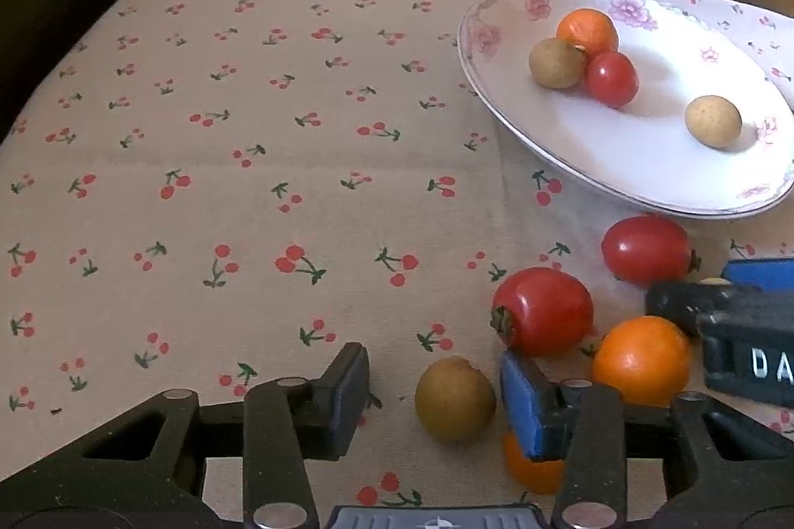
<question>Looking at the tan round fruit near 457,401, how wide is it? I need it in millimeters.</question>
<answer>26 mm</answer>
<question>Looking at this photo, what's the depth of the orange near 585,27? I need it in millimeters.</question>
<answer>252 mm</answer>
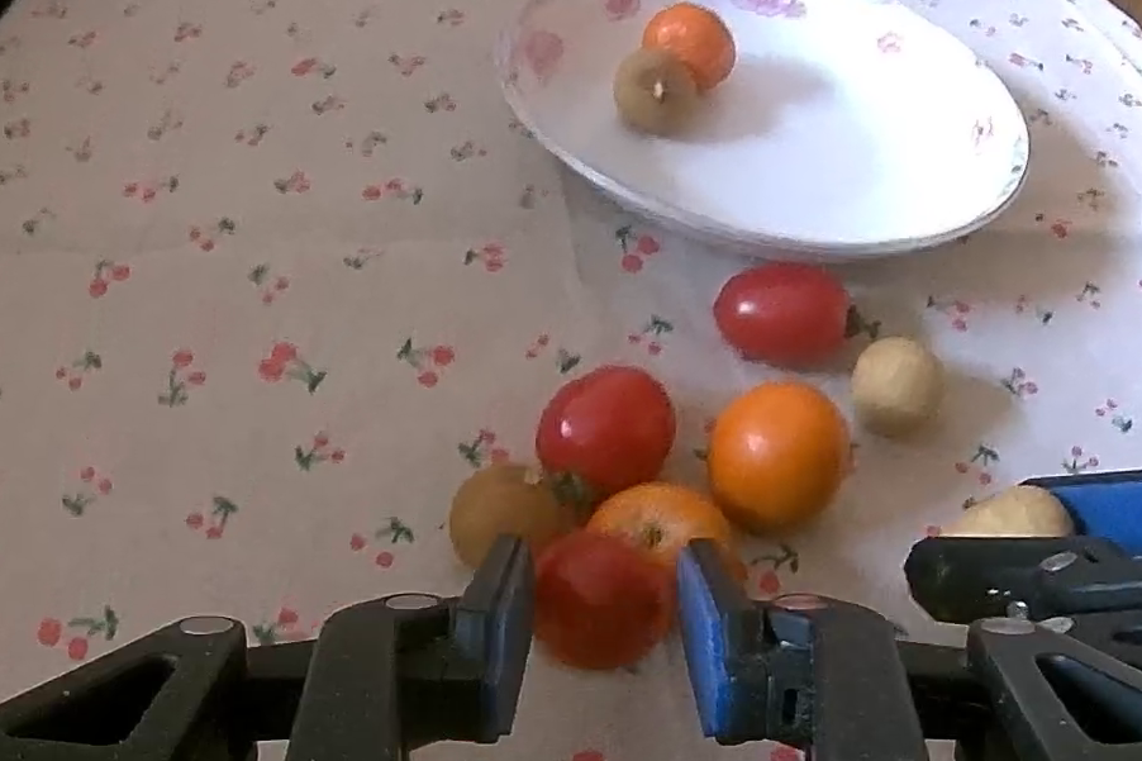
<question>Looking at the orange tomato near 780,437, how wide is it? I need it in millimeters.</question>
<answer>34 mm</answer>
<question>Looking at this photo, what's the depth of the small red tomato near 780,312? I need it in millimeters.</question>
<answer>253 mm</answer>
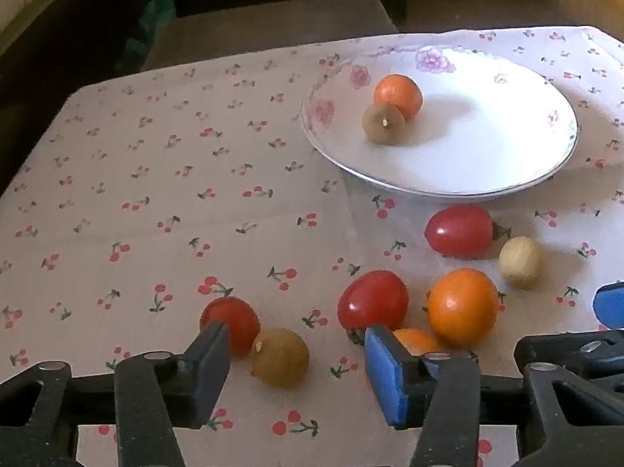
<question>Looking at the brown fruit near 278,353, how wide is it? I need it in millimeters.</question>
<answer>24 mm</answer>
<question>Looking at this photo, what's the depth of the white floral plate? I need it in millimeters.</question>
<answer>325 mm</answer>
